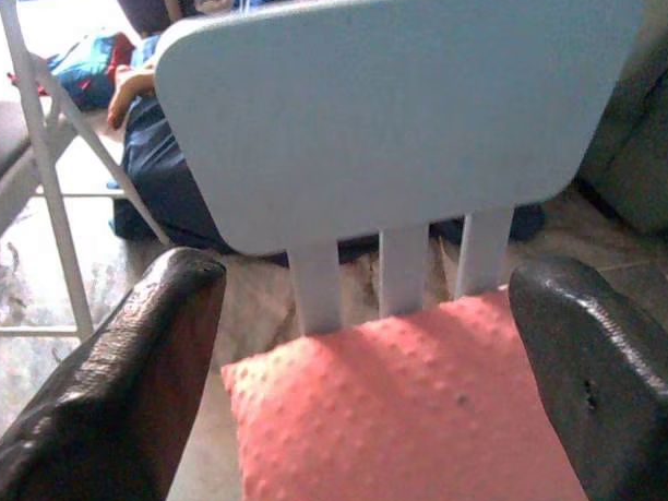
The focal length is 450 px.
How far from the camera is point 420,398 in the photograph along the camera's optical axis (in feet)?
1.259

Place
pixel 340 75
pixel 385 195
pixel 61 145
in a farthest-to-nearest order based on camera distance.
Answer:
pixel 61 145 → pixel 385 195 → pixel 340 75

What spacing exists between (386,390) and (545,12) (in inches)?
12.61

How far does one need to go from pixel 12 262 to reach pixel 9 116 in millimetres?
477

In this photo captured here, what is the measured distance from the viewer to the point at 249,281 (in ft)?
2.971

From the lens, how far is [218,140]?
0.309 meters

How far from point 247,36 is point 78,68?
1.237m

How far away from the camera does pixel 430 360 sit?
406 millimetres

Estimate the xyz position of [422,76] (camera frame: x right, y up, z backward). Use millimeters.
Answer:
(64, 125, -318)

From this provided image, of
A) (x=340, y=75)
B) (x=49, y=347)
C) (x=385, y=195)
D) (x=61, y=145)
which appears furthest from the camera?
(x=49, y=347)

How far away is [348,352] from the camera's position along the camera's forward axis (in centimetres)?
41.4

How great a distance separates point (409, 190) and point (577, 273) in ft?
0.987

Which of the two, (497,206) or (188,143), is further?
(497,206)

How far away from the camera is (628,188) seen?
2.901ft

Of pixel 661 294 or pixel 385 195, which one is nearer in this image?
pixel 385 195

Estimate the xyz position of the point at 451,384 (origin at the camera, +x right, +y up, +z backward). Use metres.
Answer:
(0.105, -0.121, -0.392)

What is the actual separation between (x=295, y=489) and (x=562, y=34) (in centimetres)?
40.2

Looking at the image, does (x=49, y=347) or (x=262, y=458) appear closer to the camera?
(x=262, y=458)

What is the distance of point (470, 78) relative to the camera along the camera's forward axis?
12.86 inches

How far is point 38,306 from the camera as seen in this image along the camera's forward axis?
87.6 cm

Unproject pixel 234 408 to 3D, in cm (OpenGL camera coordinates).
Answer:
(-9.3, -14.8, -41.2)

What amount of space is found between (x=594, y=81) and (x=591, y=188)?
749mm

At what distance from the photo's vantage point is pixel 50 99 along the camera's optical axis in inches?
24.20
